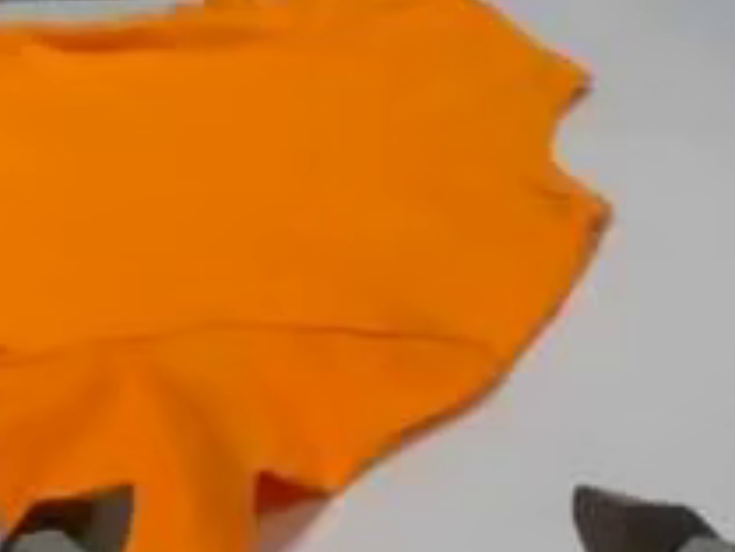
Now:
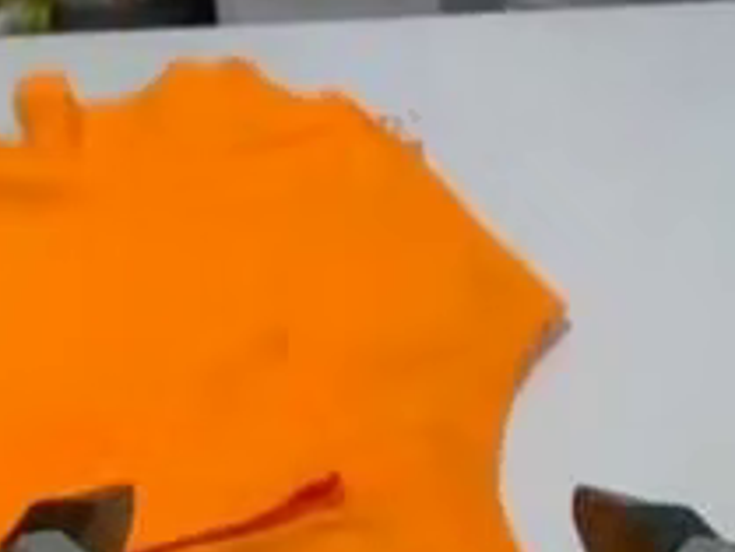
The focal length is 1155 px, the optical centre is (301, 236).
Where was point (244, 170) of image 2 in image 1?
[392, 84]
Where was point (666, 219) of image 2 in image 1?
[722, 118]
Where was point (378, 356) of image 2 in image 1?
[499, 198]
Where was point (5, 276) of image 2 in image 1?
[216, 151]
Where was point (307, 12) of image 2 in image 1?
out of view
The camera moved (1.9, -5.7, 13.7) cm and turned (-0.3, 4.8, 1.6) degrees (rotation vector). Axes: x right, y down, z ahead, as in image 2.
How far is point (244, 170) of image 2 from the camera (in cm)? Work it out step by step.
In image 1: (392, 84)
Lens distortion: small
Without the rotation = (392, 84) rotated by (0.3, -4.8, -1.6) degrees = (291, 77)
Shift in y = 77 − 170 = -93 px
Pixels from centre = 77 − 236 = -159 px
Depth = (focal length × move down − pixels from centre × move ahead) / shift = (1155 × (-5.7) − (-159) × 13.7) / (-93) = (-6583.5 − (-2178.3)) / (-93) = -4405.2 / (-93) = 47.4 cm
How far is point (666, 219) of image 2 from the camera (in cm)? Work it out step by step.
In image 1: (722, 118)
Lens distortion: small
Without the rotation = (722, 118) rotated by (0.3, -4.8, -1.6) degrees = (612, 105)
Shift in y = 105 − 219 = -114 px
Pixels from centre = 105 − 236 = -131 px
Depth = (focal length × move down − pixels from centre × move ahead) / shift = (1155 × (-5.7) − (-131) × 13.7) / (-114) = (-6583.5 − (-1794.7)) / (-114) = -4788.8 / (-114) = 42.0 cm
